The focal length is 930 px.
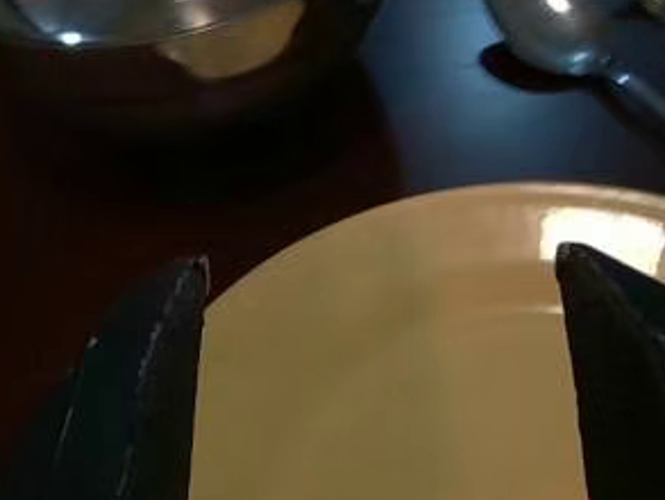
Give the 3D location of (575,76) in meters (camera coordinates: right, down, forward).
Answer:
(0.088, -0.064, 0.336)

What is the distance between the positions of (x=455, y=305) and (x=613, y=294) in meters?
0.172

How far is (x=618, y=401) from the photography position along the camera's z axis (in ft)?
0.301

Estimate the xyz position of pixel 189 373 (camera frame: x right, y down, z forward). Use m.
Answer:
(-0.015, 0.013, 0.099)

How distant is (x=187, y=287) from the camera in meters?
0.101

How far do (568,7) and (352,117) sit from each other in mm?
87

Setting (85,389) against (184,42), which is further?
(184,42)

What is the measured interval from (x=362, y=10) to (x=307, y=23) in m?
0.027

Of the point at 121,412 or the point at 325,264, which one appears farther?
the point at 325,264

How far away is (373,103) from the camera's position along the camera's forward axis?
0.341m

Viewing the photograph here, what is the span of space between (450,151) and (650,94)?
7.1 centimetres

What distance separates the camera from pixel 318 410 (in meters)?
0.251

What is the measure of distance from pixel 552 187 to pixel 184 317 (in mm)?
198

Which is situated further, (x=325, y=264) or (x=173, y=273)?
(x=325, y=264)

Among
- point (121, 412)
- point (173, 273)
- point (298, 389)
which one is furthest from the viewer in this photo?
point (298, 389)

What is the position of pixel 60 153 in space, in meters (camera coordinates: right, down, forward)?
(-0.102, -0.036, 0.345)

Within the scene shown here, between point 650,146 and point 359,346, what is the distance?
0.123 metres

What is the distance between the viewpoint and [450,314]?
266 millimetres

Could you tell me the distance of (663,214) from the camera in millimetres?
264

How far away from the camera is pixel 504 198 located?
27.8cm

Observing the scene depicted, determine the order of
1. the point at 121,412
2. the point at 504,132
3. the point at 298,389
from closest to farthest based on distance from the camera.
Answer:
the point at 121,412
the point at 298,389
the point at 504,132

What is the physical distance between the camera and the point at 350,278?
27.0 cm

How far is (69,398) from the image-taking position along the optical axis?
80 mm
